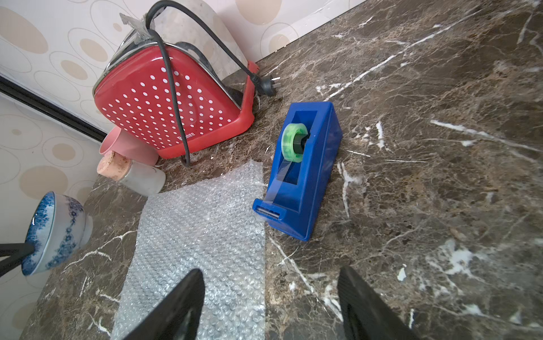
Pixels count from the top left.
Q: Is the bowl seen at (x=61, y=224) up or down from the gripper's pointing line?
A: Down.
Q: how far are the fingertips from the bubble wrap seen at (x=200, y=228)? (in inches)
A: 10.7 inches.
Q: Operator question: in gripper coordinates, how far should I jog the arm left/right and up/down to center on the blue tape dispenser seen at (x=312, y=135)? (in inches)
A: 1.8 inches to the right, 0.9 inches up.
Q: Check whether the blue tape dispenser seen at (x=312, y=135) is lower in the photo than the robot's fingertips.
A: No.
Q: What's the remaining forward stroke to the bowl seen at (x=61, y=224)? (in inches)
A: 5.7 inches.
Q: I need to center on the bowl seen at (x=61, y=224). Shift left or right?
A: Left.
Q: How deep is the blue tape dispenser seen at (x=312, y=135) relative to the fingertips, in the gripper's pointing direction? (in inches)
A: 5.8 inches.
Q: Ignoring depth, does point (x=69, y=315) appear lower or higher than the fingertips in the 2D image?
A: Lower.
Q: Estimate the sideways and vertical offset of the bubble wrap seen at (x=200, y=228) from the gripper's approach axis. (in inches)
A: 4.9 inches to the left, 5.8 inches down.
